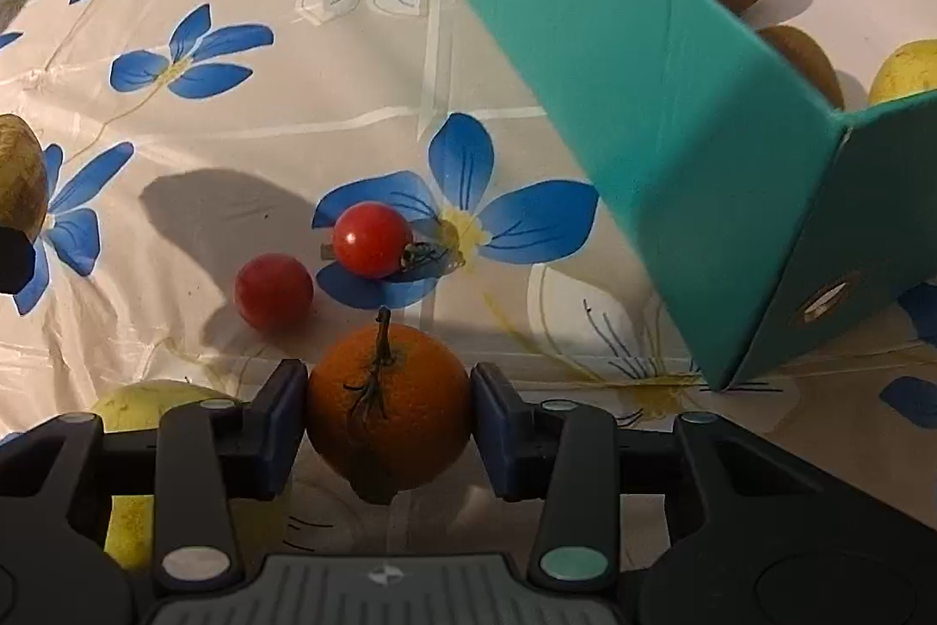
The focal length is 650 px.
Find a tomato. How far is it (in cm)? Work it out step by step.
Pixel: (274, 289)
Opposite edges: (233, 293), (312, 293)
Size in pixels = 312 - 233 = 79 px
True size ~ 2.7 cm
Distance = focal length * true size / size in pixels = 650 * 2.7 / 79 = 22.2 cm
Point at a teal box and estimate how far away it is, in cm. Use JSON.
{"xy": [776, 215], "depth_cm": 11.6}
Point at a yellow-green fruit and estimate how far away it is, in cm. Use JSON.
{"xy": [925, 64], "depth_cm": 16.1}
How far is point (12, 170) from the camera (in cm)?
16.8
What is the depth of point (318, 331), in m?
0.216
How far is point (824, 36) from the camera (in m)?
0.254
